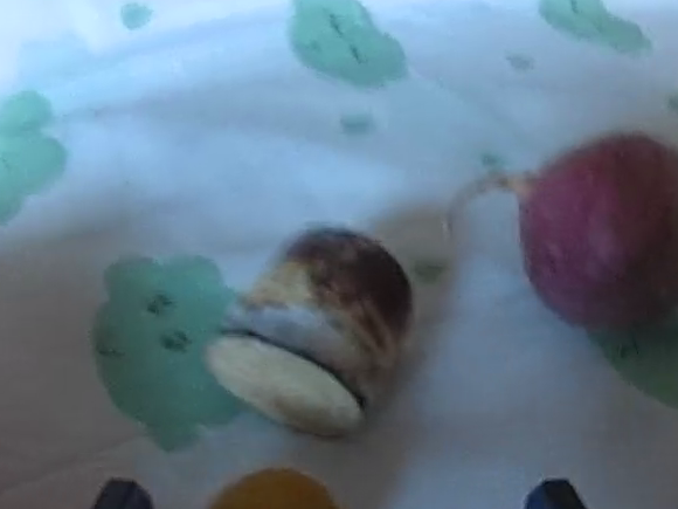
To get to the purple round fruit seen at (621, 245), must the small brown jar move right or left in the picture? right
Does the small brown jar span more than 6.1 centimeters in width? No.
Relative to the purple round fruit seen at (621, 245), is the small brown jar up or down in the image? down
